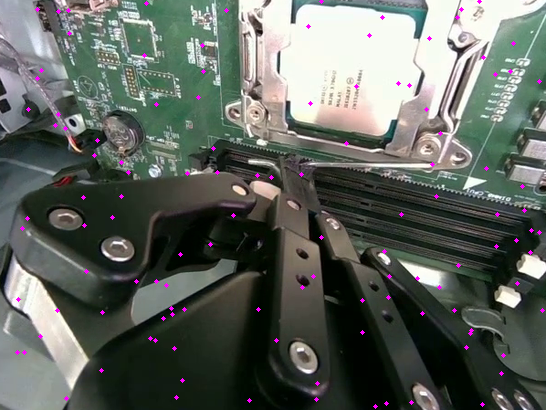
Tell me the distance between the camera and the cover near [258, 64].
13.8 centimeters

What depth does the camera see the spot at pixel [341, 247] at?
11.5 centimeters

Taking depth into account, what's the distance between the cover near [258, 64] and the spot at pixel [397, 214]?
8.9 centimeters

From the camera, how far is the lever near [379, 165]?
15.1 centimeters

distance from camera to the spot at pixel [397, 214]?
16.4 centimeters

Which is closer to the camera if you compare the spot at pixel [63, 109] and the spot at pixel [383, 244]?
The spot at pixel [383, 244]

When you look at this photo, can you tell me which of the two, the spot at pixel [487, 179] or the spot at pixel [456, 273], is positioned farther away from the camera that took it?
The spot at pixel [456, 273]

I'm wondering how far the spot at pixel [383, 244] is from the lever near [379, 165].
4.6 centimeters

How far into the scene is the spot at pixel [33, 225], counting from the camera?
6.7 centimeters

